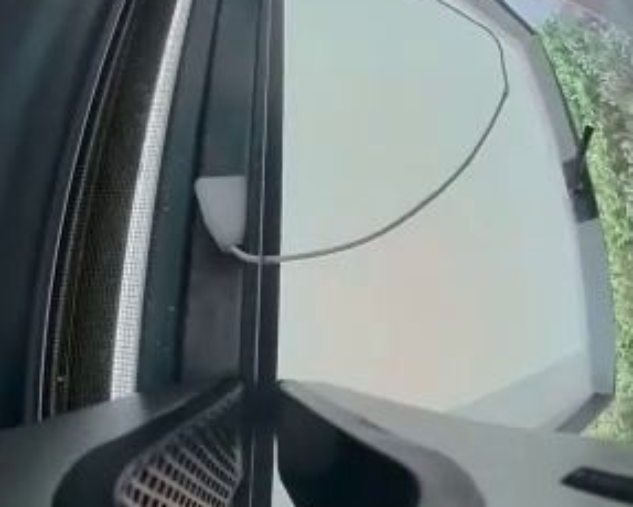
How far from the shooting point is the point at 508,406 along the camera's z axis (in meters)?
0.374

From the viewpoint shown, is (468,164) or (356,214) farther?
(468,164)

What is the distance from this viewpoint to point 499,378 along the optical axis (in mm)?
371

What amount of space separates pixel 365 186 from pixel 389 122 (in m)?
0.091

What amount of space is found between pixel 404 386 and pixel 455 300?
0.356 feet

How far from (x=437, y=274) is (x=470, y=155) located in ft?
0.606

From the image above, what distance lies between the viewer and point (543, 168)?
0.554 m

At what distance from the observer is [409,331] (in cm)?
30.2

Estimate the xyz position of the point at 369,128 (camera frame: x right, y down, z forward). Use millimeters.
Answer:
(55, -123, 318)

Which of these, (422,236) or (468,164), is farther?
(468,164)

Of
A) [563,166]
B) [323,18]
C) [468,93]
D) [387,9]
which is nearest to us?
[323,18]

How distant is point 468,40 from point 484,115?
0.548 ft

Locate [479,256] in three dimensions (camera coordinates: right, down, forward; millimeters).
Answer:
(191, 6, 381)

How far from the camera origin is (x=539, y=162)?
548 millimetres

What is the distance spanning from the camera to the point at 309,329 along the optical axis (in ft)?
0.812

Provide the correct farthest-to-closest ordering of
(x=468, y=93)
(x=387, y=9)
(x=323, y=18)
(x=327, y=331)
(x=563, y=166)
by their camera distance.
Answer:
1. (x=563, y=166)
2. (x=468, y=93)
3. (x=387, y=9)
4. (x=323, y=18)
5. (x=327, y=331)

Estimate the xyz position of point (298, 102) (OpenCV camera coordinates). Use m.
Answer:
(-0.013, -0.133, 0.275)

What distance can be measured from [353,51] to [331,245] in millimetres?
226

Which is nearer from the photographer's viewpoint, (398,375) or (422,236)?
(398,375)

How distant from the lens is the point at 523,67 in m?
0.637

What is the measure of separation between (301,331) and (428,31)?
0.467 m

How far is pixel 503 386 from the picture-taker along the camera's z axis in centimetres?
37.4

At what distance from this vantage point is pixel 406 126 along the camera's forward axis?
351 mm
